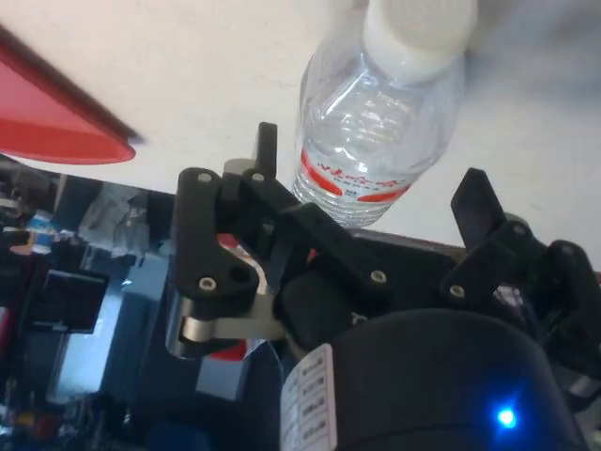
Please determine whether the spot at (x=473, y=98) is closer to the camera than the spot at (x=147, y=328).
Yes

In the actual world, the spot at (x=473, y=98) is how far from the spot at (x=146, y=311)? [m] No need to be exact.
About 5.0 m

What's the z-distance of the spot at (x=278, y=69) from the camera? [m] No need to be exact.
About 0.3 m

